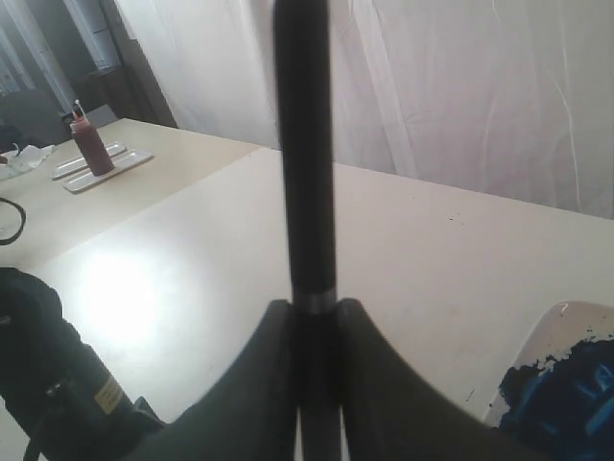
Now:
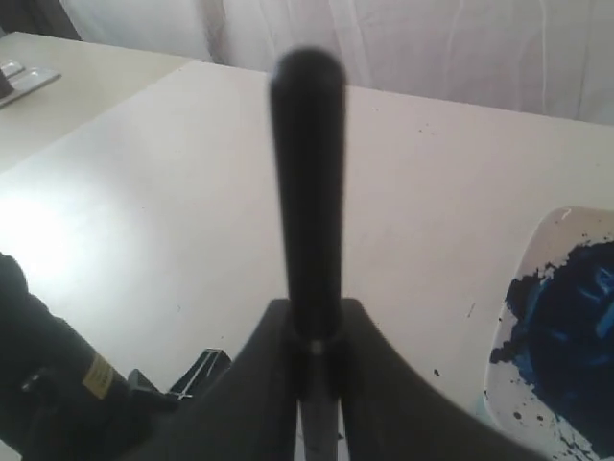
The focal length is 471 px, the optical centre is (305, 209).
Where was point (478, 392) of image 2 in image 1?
out of view
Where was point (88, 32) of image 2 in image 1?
[184, 121]
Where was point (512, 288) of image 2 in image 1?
[508, 376]
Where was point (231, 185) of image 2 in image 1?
[274, 261]
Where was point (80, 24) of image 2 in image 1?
[177, 115]
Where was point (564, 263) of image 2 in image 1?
[566, 357]
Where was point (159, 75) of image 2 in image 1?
[233, 160]
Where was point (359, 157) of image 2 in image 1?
[391, 241]
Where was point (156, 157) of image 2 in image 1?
[217, 231]
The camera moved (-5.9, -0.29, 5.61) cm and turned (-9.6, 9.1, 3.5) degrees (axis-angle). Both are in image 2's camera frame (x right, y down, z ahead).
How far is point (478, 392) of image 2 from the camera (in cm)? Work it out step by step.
Match in image 1: out of view, so can't triangulate
Depth ≈ 35.2 cm
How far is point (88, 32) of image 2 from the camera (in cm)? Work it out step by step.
Match in image 1: (184, 121)
Lens distortion: small
Corrected for the turn = (184, 121) rotated by (9.6, -9.1, -3.5) degrees = (83, 39)
Shift in y = 39 - 32 = 7 px, too small to triangulate
Depth ≈ 183.7 cm
